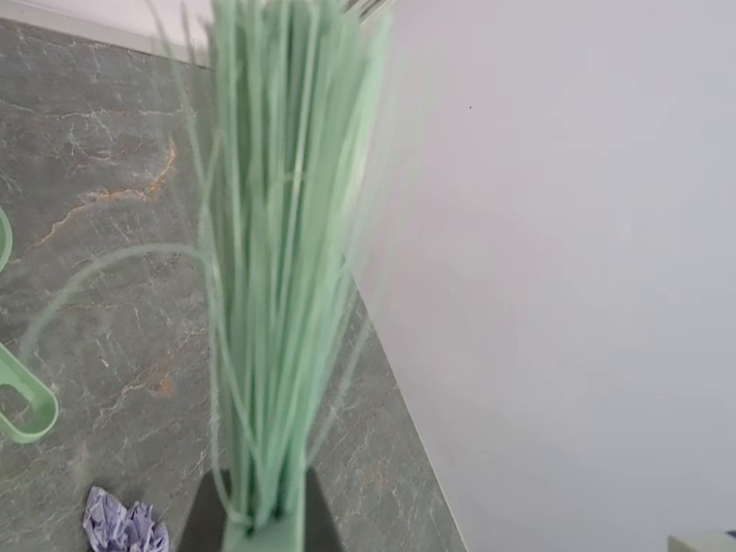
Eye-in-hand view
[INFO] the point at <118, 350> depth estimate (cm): 32.3
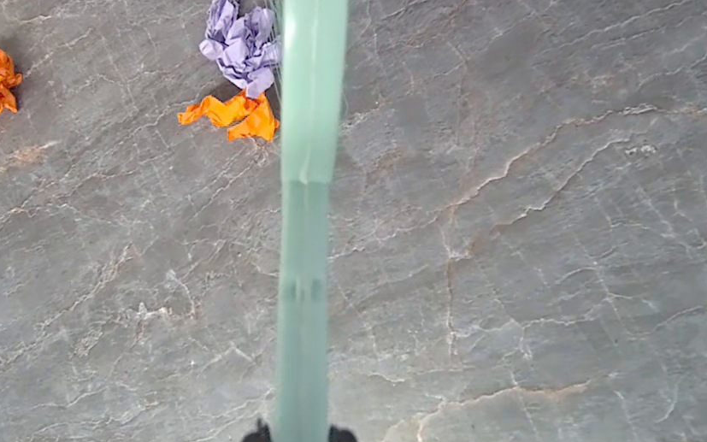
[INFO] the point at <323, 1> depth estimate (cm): 8.4
